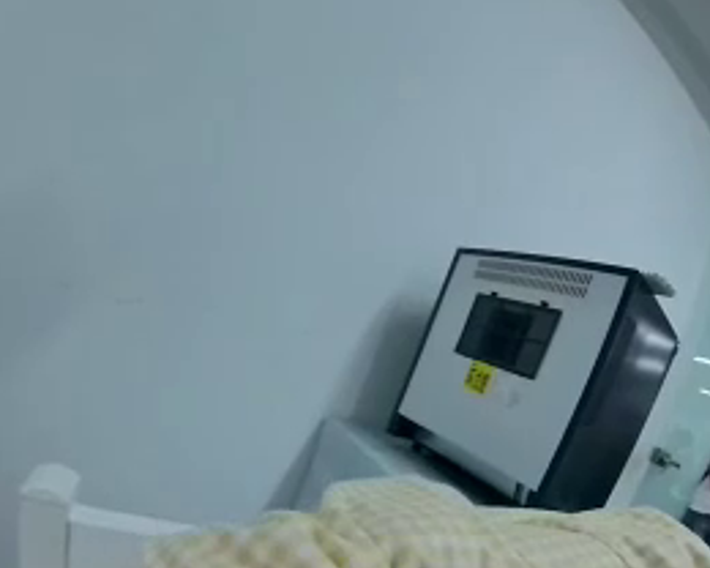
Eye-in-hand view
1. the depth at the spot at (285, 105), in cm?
95.9 centimeters
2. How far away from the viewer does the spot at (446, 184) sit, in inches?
43.6 inches
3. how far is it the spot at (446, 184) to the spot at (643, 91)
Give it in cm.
103.4 centimeters
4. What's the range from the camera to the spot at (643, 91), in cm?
142.4 centimeters
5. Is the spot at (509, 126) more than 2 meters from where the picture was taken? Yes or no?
no
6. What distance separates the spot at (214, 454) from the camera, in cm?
88.7 centimeters
